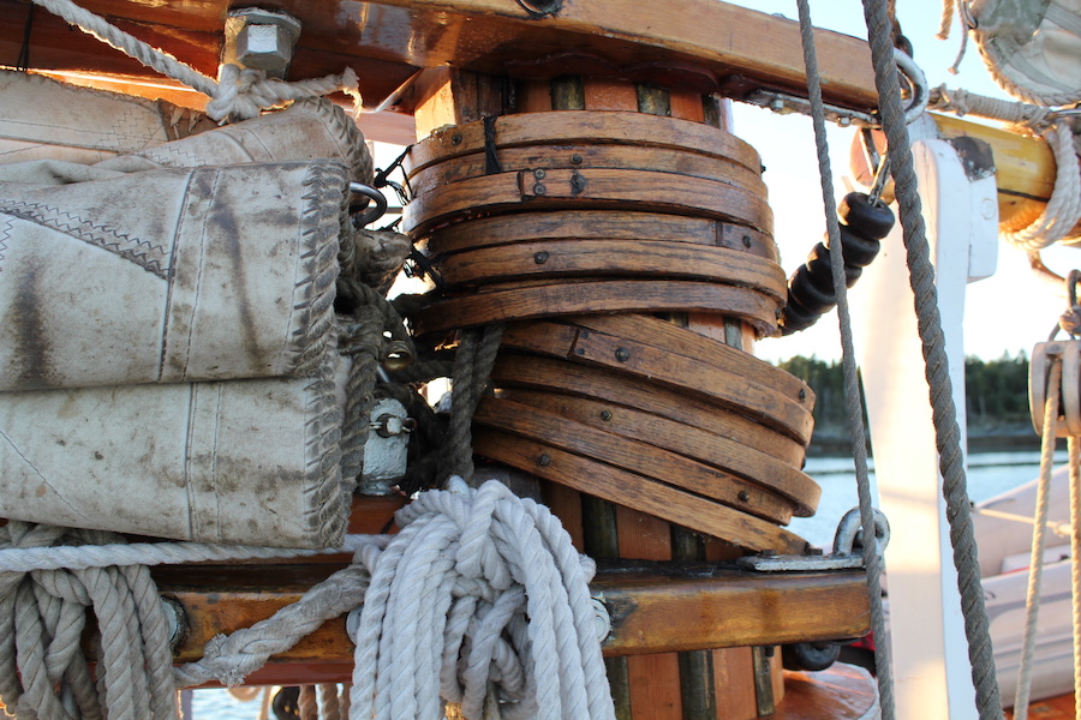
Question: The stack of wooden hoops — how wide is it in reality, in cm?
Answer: 35 centimetres.

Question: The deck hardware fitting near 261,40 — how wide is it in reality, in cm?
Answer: 6 centimetres.

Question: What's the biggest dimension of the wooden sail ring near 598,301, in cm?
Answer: 35 centimetres.

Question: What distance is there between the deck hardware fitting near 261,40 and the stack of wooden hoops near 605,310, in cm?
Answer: 41 centimetres.

